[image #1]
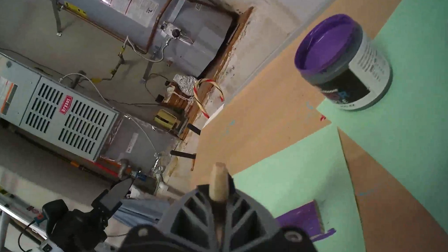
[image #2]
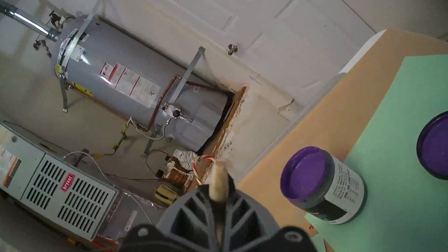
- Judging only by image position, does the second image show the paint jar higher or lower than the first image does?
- Lower
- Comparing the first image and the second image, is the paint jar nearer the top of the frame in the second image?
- No
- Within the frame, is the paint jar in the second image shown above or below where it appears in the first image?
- Below
